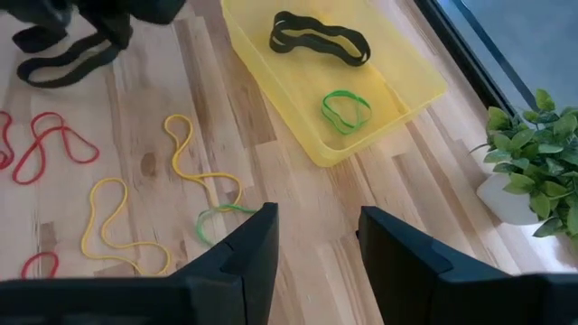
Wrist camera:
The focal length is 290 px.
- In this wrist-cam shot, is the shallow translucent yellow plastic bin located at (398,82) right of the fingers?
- yes
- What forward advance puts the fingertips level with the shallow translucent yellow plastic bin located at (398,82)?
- about 13.0 in
